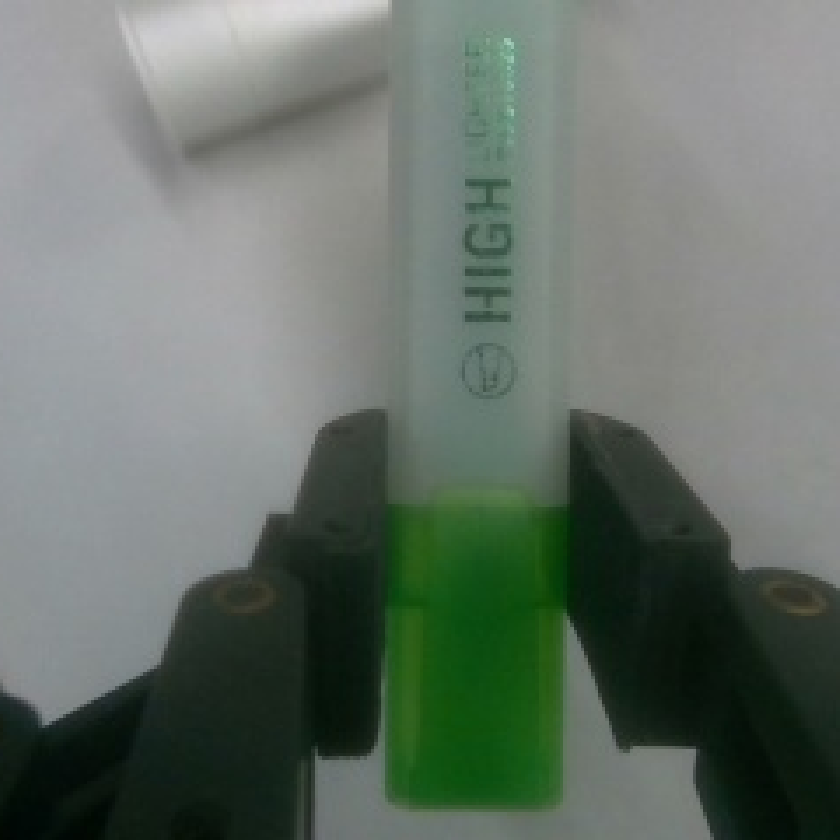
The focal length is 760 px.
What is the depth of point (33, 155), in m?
0.16
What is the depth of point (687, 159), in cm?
15.7
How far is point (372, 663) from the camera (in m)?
0.07
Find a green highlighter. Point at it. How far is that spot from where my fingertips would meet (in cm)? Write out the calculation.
Where the fingertips would meet: at (468, 464), depth: about 11.2 cm
Green highlighter: at (484, 50), depth: about 8.1 cm
Ahead = object depth - fingertip depth = 8.1 - 11.2 = -3.1 cm
Right of the fingertips: about -0.1 cm
Down from the fingertips: about -4.6 cm
Total distance = sqrt(ahead^2 + right^2 + down^2) = sqrt((-3.1)^2 + (-0.1)^2 + (-4.6)^2) = 5.5 cm
